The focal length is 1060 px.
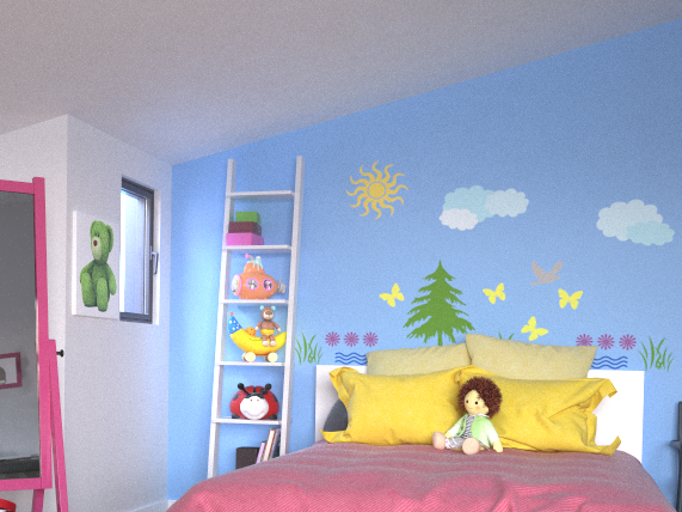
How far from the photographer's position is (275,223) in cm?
549

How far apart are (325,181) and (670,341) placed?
1.83 m

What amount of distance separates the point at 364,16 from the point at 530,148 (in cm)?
140

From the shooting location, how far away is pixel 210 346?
5.50m

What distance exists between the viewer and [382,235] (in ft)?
17.6

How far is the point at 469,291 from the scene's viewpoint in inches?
207

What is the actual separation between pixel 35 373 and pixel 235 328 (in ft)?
5.08

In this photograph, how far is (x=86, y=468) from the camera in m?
4.53

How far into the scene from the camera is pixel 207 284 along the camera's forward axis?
5.54 meters

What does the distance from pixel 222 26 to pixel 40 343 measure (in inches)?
52.2

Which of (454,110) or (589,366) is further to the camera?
(454,110)

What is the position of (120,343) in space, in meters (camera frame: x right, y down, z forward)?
(-1.04, 0.41, 4.92)

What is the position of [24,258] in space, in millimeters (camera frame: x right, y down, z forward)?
(-1149, 7, 3793)

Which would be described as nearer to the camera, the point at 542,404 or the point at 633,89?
the point at 542,404

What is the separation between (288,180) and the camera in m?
5.50

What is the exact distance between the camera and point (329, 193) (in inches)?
214

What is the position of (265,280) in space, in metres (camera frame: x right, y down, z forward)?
(-0.37, 0.12, 5.25)

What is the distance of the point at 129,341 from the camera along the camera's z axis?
5.03 metres

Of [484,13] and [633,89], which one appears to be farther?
[633,89]

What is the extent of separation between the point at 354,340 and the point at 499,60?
4.88 feet

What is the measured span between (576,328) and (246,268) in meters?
1.61

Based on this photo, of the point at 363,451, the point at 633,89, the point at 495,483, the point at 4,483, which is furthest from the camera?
the point at 633,89

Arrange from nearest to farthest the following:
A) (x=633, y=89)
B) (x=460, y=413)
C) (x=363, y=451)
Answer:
(x=363, y=451), (x=460, y=413), (x=633, y=89)
